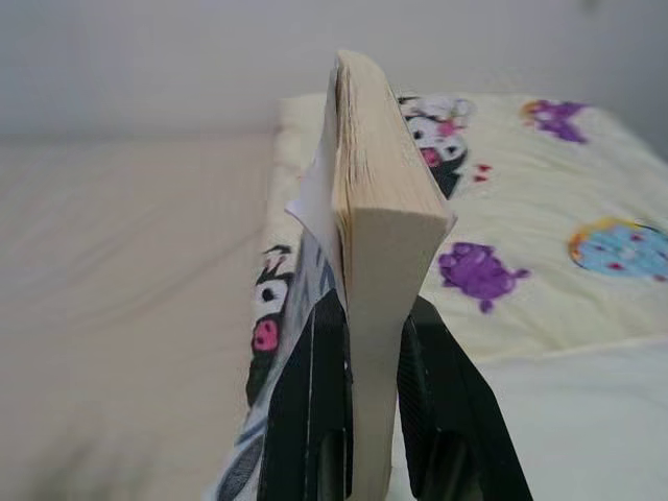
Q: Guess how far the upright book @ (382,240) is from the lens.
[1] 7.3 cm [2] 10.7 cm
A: [1]
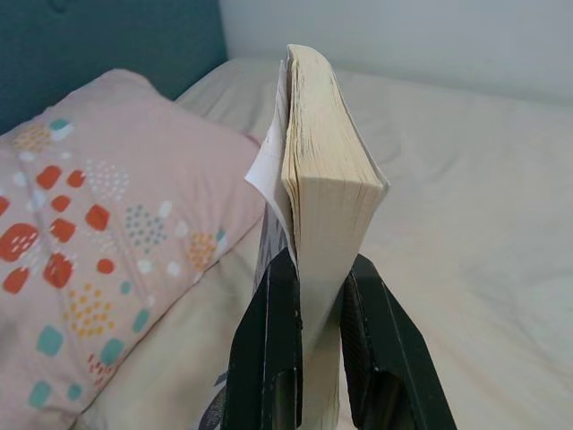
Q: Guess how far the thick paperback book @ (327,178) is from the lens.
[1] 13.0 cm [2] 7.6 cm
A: [2]
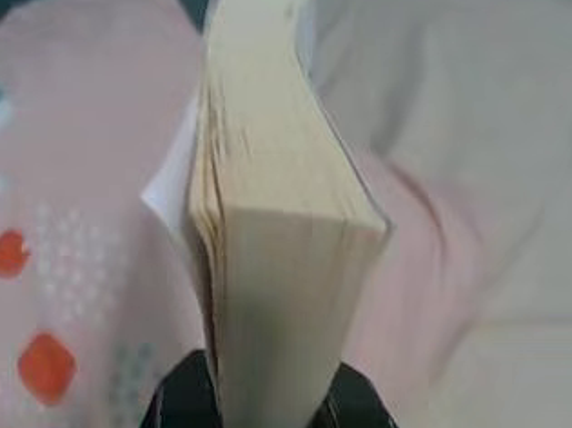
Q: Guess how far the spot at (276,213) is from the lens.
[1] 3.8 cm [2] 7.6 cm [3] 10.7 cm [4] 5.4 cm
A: [2]
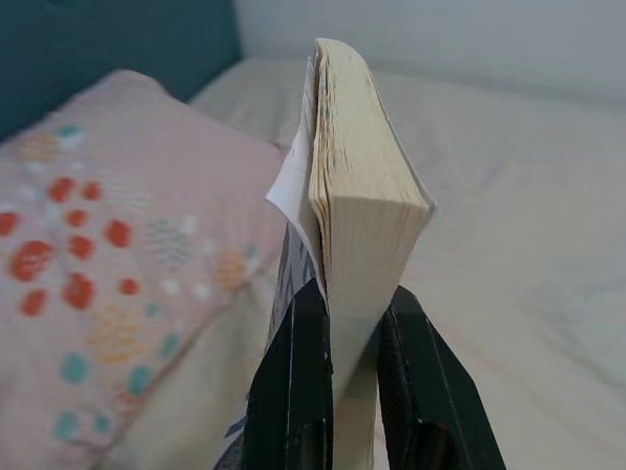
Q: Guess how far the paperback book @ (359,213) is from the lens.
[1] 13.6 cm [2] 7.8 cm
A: [2]
